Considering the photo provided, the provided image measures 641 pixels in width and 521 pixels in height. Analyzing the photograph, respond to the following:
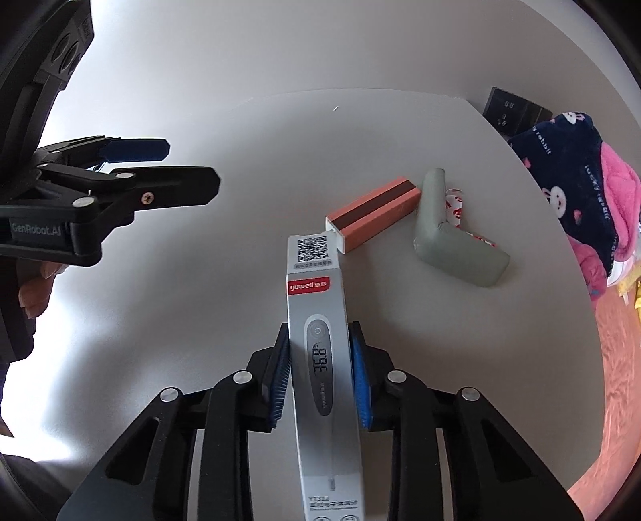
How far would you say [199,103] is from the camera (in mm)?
229

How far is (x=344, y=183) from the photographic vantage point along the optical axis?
0.547 ft

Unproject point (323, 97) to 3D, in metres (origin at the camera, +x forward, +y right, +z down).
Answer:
(0.218, 0.003, -0.185)

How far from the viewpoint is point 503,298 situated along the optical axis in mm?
132

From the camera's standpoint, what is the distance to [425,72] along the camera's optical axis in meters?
0.239

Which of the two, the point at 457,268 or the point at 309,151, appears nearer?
the point at 457,268

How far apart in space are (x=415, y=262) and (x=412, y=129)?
0.474ft

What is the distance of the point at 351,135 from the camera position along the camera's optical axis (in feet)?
0.622

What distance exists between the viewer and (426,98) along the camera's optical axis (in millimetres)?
228

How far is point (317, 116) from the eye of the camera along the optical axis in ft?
0.663

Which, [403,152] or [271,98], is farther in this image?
[271,98]

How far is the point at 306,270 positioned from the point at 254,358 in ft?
0.164

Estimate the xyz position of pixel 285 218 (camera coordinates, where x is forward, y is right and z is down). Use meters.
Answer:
(0.155, -0.022, -0.033)

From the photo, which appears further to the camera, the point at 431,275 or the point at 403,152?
the point at 403,152

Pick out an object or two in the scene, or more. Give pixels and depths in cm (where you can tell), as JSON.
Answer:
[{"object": "orange carton", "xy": [372, 212], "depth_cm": 14.2}, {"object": "thermometer box", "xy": [320, 360], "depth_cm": 10.1}, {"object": "small red-and-white wrapper", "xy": [454, 206]}]

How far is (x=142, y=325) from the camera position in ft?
0.416

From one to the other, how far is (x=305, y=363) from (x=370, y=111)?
0.768 feet

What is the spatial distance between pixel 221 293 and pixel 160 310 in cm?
4.6
